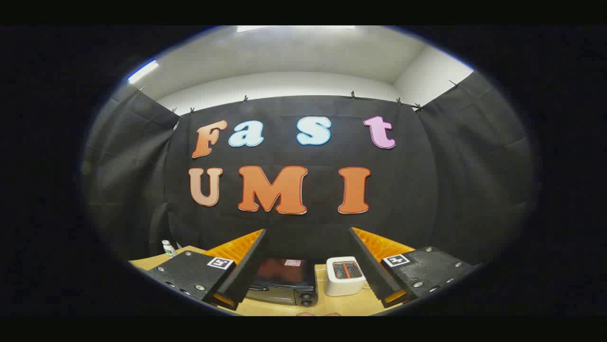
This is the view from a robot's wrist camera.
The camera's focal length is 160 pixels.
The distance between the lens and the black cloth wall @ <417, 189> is 81.5 centimetres.
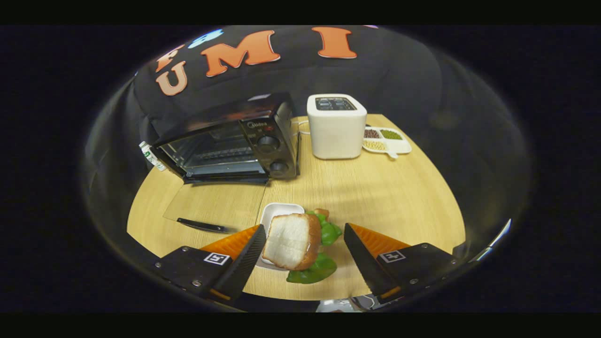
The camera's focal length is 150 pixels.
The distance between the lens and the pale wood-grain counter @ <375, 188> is 28.1 centimetres.
